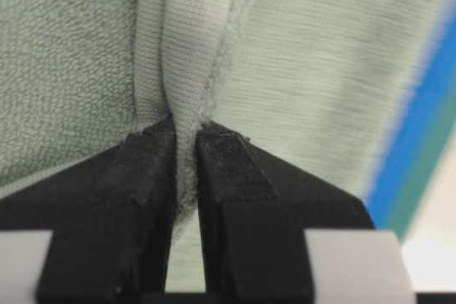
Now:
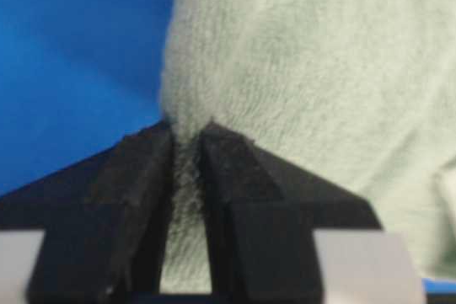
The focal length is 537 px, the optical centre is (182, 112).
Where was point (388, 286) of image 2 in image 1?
on the gripper
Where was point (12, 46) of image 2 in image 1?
out of view
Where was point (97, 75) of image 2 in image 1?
out of view
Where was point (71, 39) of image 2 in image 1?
out of view
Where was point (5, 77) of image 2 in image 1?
out of view
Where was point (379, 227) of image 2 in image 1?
on the gripper
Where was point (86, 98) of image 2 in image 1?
out of view
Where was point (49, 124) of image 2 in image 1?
out of view
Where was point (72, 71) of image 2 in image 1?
out of view
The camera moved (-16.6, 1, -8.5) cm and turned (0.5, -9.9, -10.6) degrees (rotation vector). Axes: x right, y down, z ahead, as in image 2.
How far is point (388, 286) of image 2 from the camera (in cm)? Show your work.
Match in image 1: it moves with the camera, so can't triangulate
Depth by eye ~ 8.7 cm
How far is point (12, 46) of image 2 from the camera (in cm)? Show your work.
Match in image 1: out of view, so can't triangulate
Depth by eye ~ 28.4 cm
